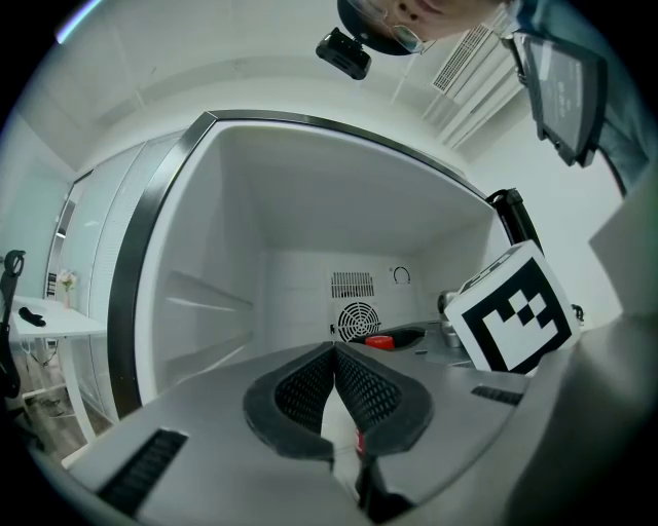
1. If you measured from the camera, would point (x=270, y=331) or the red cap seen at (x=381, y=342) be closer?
red cap seen at (x=381, y=342)
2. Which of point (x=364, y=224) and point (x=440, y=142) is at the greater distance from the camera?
point (x=440, y=142)
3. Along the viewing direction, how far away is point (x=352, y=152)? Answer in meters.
0.112
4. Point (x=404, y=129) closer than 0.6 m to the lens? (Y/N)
N.
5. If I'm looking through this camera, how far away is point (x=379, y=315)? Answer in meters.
0.289
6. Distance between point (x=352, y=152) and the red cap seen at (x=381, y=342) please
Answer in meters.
0.184
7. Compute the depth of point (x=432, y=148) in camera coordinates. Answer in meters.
1.213
